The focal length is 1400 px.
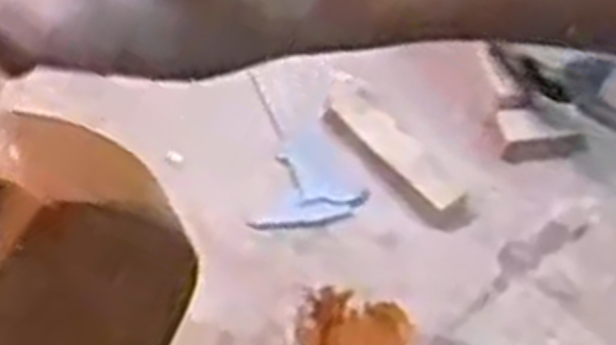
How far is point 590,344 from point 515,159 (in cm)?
14.3

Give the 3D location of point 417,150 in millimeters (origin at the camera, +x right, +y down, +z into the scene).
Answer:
(74, -15, 968)

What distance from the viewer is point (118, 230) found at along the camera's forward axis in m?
0.474

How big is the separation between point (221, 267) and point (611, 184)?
272 mm

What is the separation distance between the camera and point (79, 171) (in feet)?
1.566

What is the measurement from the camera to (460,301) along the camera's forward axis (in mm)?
921

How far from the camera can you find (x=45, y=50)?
354mm

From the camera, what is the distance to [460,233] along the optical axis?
948 mm

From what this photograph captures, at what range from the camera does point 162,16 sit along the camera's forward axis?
14.38 inches

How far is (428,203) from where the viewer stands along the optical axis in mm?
955

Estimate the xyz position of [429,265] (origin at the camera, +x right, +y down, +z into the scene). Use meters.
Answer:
(0.080, 0.062, 0.930)

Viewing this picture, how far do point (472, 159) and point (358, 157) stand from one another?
7.8 centimetres

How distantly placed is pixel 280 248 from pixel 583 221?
0.667ft

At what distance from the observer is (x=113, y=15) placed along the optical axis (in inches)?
14.12

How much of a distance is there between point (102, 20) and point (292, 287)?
1.858ft

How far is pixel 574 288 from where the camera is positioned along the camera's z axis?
930 millimetres

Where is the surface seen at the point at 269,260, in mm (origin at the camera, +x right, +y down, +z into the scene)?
(-25, 58, 925)
